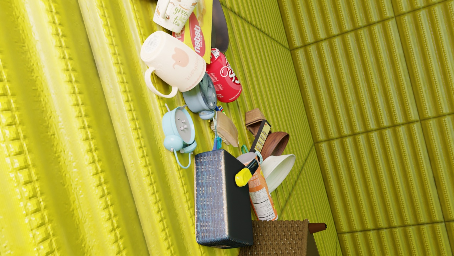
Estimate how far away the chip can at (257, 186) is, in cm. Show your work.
Opposite edges: (245, 153), (268, 220)
Physical size across the line of sight ~ 20.5 cm
Size in the image = sqrt((268 - 245)**2 + (220 - 153)**2) = 71 px
Focal length ~ 330 px
Distance = focal length * physical size / size in the image = 330 * 20.5 / 71 = 95.3 cm
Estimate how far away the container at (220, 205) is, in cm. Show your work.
Opposite edges: (220, 149), (226, 248)
Physical size across the line of sight ~ 21.5 cm
Size in the image = sqrt((226 - 220)**2 + (248 - 149)**2) = 99 px
Distance = focal length * physical size / size in the image = 330 * 21.5 / 99 = 71.7 cm
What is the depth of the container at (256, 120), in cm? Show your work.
Opposite edges: (245, 113), (258, 130)
Physical size across the line of sight ~ 7.4 cm
Size in the image = sqrt((258 - 245)**2 + (130 - 113)**2) = 21 px
Distance = focal length * physical size / size in the image = 330 * 7.4 / 21 = 116.3 cm
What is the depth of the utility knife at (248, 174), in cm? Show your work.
Opposite edges: (257, 160), (236, 184)
Physical size across the line of sight ~ 7.4 cm
Size in the image = sqrt((257 - 236)**2 + (184 - 160)**2) = 32 px
Distance = focal length * physical size / size in the image = 330 * 7.4 / 32 = 76.3 cm
